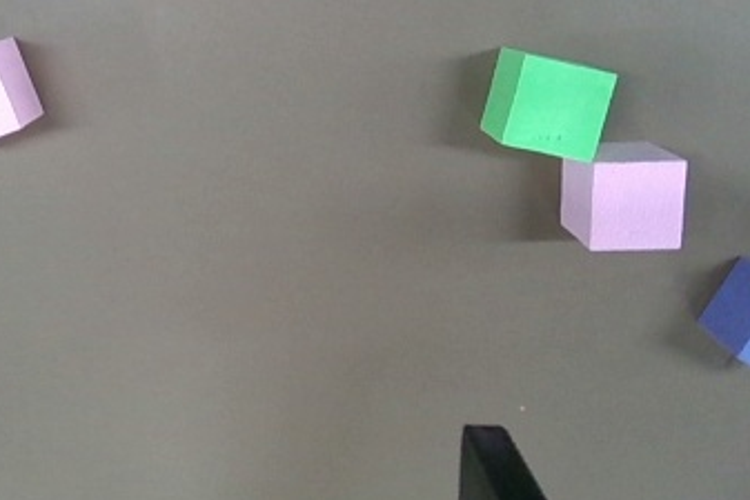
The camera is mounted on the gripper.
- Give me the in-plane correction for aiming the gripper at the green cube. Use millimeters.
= right by 196 / up by 57
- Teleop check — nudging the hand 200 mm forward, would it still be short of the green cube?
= yes
